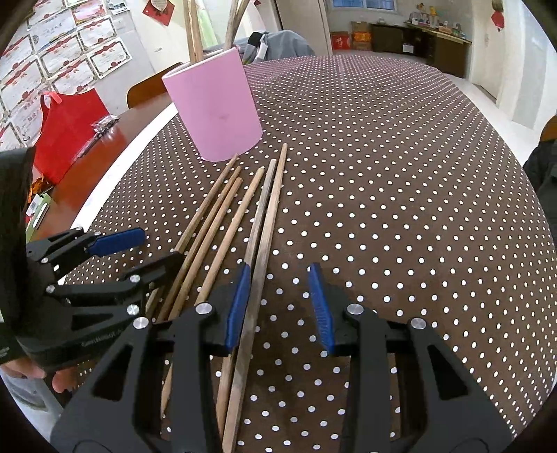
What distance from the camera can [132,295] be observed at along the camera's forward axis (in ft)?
0.336

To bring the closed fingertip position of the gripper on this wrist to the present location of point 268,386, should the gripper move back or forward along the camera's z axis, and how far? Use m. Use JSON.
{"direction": "back", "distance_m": 0.033}

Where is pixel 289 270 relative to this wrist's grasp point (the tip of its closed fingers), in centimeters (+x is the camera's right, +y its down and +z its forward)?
(0.5, 0.0, 1.2)

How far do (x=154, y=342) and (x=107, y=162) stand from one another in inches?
18.77

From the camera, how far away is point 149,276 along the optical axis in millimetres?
122

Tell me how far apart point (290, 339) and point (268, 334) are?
14 millimetres

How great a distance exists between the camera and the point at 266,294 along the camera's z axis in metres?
0.133

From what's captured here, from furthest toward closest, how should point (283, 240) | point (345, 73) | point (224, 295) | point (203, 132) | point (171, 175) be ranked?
point (345, 73)
point (171, 175)
point (203, 132)
point (283, 240)
point (224, 295)

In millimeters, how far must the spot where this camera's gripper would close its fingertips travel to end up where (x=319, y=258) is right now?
30

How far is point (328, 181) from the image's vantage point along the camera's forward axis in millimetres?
185

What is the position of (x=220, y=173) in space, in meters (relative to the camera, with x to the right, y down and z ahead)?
(-0.063, -0.045, 0.221)

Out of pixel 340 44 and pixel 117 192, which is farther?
pixel 340 44

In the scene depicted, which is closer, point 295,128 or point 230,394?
point 230,394

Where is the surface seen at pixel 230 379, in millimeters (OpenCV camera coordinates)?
(-30, 98, 100)

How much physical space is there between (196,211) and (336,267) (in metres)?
0.136

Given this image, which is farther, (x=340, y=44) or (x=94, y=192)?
(x=340, y=44)

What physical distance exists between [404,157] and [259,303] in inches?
7.40

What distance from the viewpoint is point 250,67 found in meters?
0.493

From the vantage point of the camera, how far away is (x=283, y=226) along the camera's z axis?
164 mm

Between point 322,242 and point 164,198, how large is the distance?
179mm

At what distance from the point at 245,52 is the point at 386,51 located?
393.8 centimetres

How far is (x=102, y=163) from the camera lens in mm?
362

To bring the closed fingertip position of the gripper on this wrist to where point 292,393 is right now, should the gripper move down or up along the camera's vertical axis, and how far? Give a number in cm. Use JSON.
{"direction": "down", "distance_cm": 6.3}

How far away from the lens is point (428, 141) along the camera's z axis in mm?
194

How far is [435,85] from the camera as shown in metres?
0.295

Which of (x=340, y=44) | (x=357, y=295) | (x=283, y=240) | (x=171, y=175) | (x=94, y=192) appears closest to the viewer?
(x=357, y=295)

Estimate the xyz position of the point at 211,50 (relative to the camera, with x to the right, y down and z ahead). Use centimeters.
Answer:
(-25.0, -61.2, 59.3)
